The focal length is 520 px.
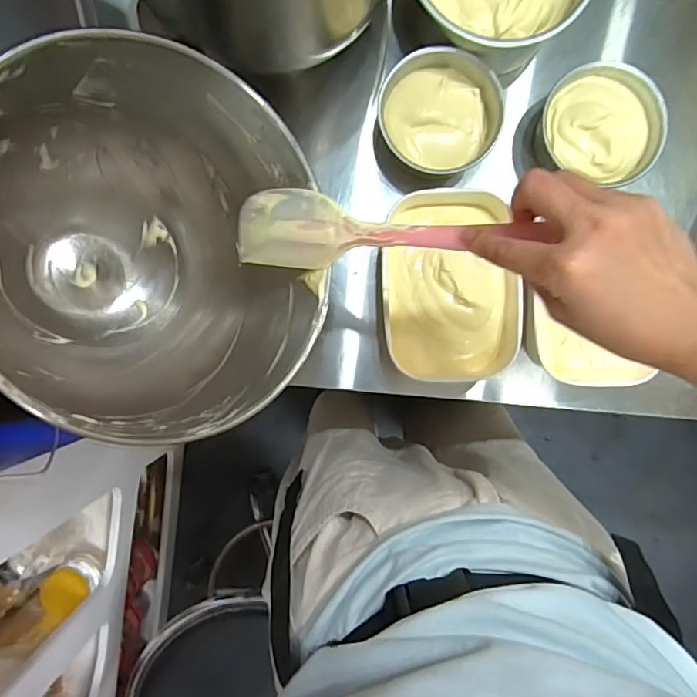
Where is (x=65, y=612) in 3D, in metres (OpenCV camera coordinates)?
(-0.451, 0.421, 0.829)

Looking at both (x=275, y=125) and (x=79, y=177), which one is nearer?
(x=275, y=125)

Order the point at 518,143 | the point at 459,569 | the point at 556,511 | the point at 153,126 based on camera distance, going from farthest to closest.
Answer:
the point at 518,143 > the point at 556,511 > the point at 153,126 > the point at 459,569

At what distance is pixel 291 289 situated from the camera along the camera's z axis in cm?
40.1

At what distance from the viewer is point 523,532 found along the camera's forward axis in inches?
14.80

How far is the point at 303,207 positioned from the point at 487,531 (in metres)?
0.266

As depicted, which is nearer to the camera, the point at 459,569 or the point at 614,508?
the point at 459,569

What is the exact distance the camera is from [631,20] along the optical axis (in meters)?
1.621

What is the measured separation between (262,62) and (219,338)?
0.236 metres

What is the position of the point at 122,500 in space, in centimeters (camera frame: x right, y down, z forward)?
(-40.2, 27.0, 92.8)

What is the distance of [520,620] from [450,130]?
39.6cm

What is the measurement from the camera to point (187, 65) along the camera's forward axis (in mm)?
319

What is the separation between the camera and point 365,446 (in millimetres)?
592

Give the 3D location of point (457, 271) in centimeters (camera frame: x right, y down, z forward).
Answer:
(9.5, -6.8, 45.4)

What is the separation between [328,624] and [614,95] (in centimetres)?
50.8

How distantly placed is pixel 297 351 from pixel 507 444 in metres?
0.374

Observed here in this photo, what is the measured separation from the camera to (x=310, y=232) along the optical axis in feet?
1.183

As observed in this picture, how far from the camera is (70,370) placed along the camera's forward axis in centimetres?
41.6

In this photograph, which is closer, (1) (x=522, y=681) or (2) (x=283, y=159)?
(1) (x=522, y=681)

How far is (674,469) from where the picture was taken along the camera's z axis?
1.397 metres

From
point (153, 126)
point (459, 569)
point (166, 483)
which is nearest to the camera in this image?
point (459, 569)

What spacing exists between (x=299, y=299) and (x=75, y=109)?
0.211 meters

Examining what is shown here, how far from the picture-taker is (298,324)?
382 mm
